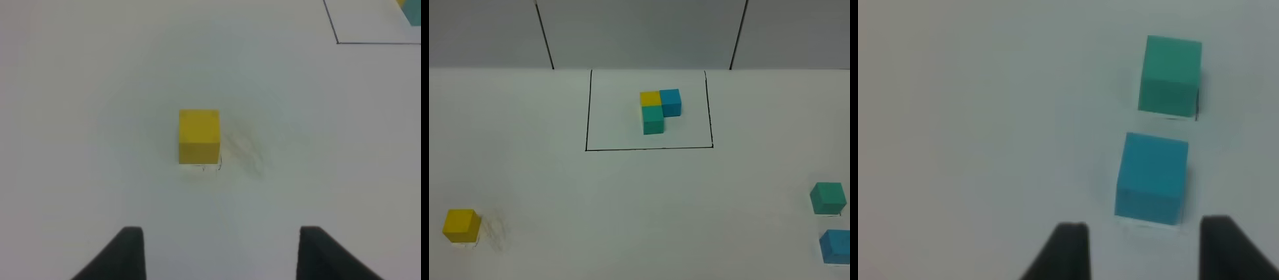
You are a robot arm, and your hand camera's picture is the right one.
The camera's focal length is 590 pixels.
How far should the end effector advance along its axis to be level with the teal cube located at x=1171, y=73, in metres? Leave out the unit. 0.29
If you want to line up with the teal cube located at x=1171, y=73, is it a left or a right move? right
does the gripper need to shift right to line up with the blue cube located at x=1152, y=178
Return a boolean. true
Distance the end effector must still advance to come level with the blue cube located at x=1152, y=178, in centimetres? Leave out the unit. 22
